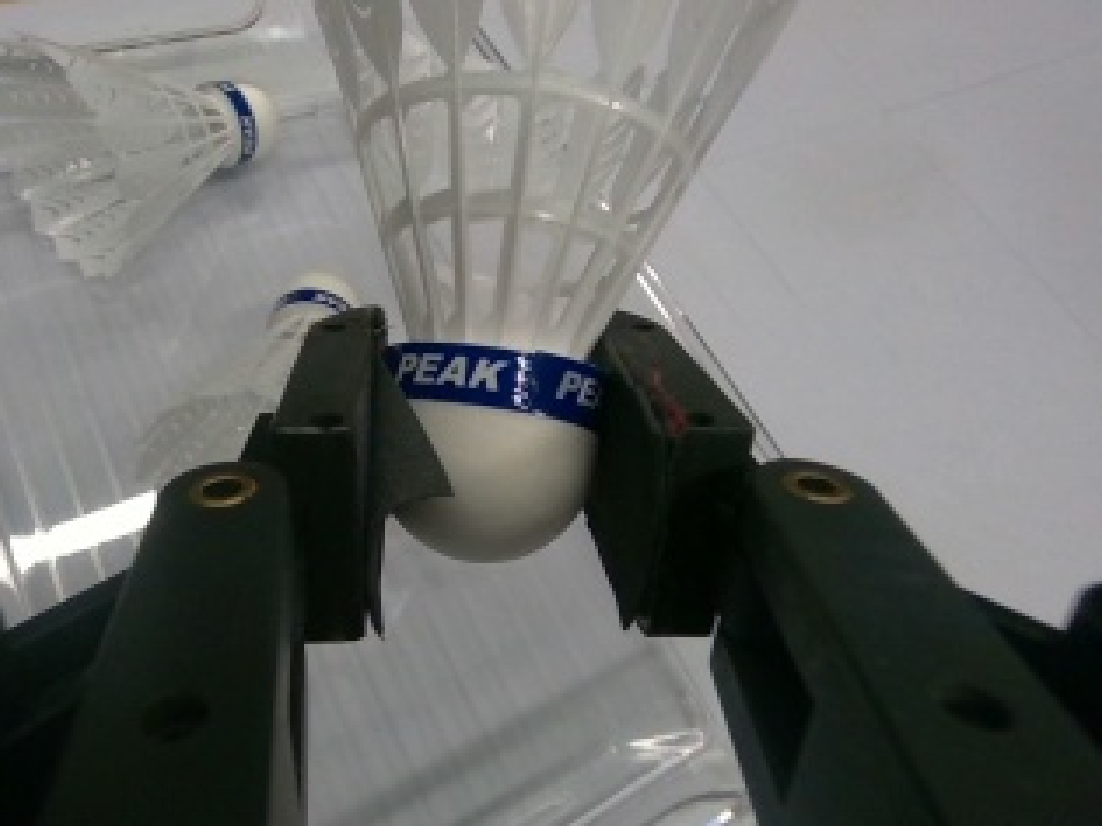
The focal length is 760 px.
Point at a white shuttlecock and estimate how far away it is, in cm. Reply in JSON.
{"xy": [113, 141], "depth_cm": 19.5}
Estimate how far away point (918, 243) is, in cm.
31.7
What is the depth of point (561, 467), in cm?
9.6
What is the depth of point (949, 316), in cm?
30.1
